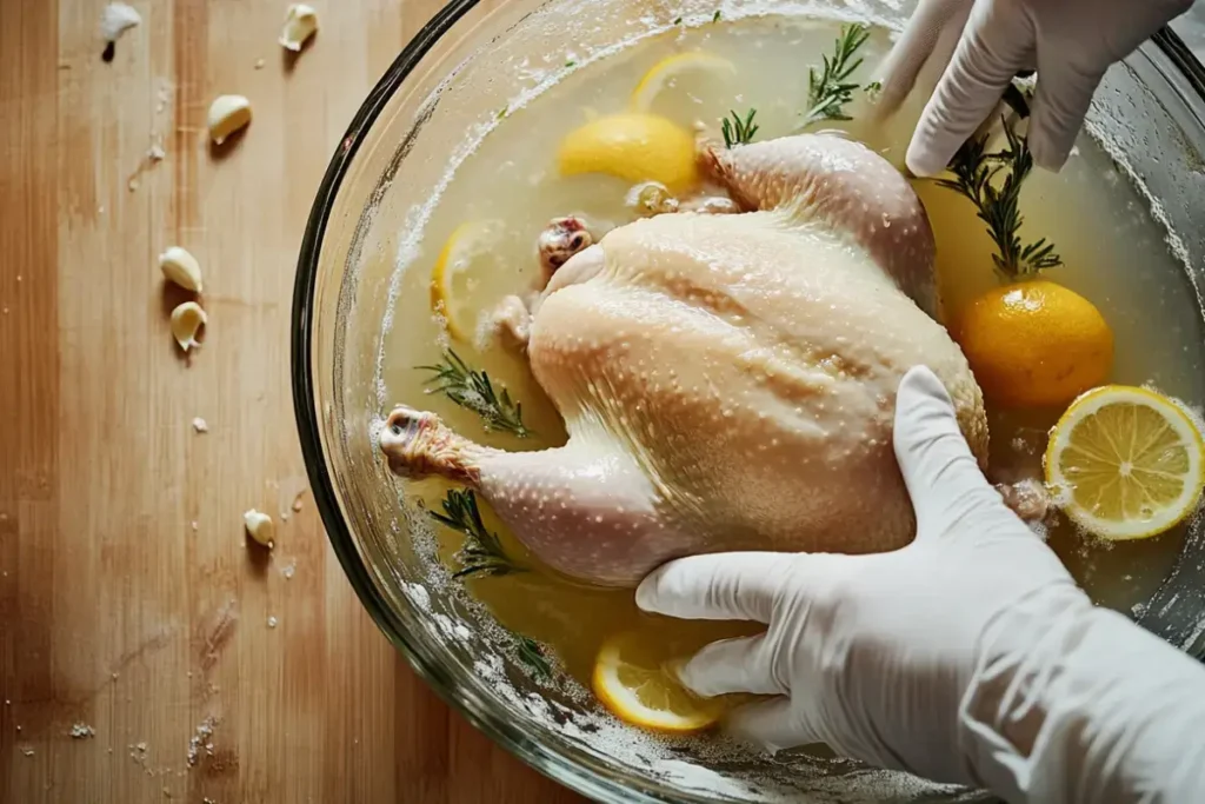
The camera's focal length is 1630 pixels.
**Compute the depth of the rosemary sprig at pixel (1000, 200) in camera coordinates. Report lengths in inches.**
29.8 inches

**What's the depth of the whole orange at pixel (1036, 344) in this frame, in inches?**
28.8 inches

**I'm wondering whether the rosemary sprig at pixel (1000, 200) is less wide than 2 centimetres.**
no

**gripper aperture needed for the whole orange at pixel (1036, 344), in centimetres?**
7.2 centimetres

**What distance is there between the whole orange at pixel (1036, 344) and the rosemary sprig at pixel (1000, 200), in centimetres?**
7.2 centimetres

